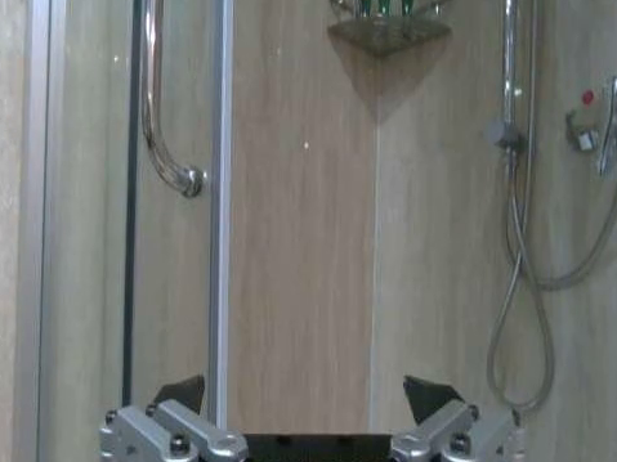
Input: Depth-wise, which is further back, point (34,448) or point (153,110)?
Output: point (34,448)
Input: Depth-wise, which is further back, point (14,176) or point (557,314)?
Output: point (557,314)
Input: Depth-wise, which is further back, point (17,128) or point (569,369)?
Output: point (569,369)
Input: Camera distance of point (443,228), in centimetres? Round it. Digits only.
Output: 103
Input: Checking: how far is point (569,369) from point (34,448), in centimetres? Round it. Digits only.
Output: 94
Input: How much distance lies between point (557,314) and point (443,228), point to point, in centimetres? Round it. Digits only.
Output: 28
Input: Straight-line distance, point (17,128) to point (153,110), in centimetres? Round it. Digits only.
Output: 43
